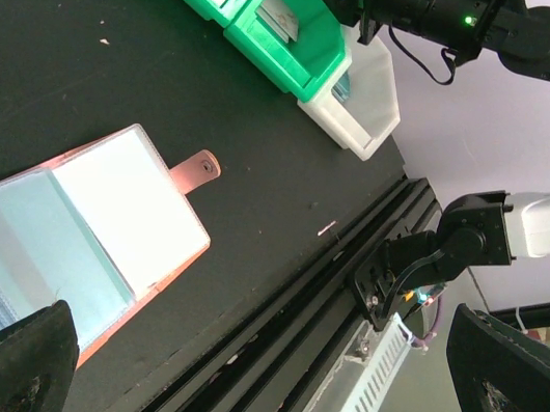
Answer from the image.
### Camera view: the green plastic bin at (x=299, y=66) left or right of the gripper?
right

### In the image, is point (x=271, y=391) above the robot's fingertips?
nope

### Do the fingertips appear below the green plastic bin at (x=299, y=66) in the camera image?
yep

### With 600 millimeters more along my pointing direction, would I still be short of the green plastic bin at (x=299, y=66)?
nope

